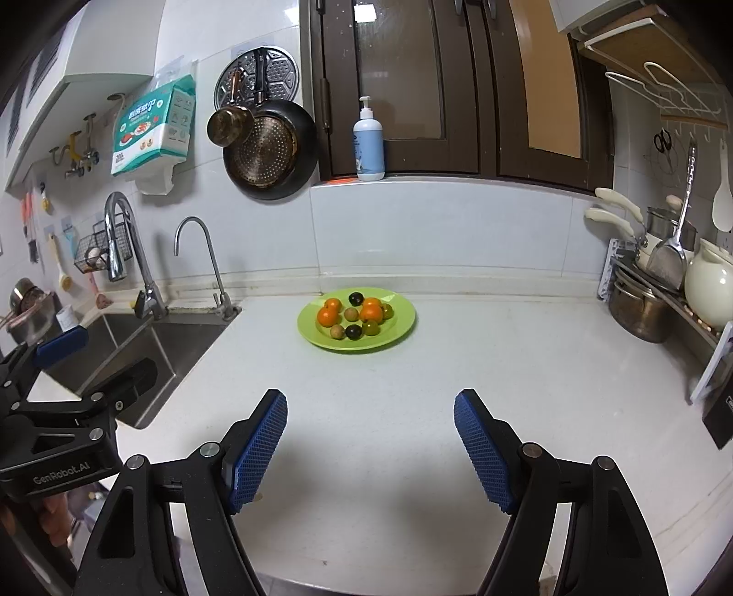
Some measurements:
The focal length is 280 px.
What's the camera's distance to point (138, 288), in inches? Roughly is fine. 29 in
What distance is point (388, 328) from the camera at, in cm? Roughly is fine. 49 cm
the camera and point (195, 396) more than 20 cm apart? yes
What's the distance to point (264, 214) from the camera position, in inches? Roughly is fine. 23 in
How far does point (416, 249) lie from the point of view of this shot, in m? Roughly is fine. 0.59 m
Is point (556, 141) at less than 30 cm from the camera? no
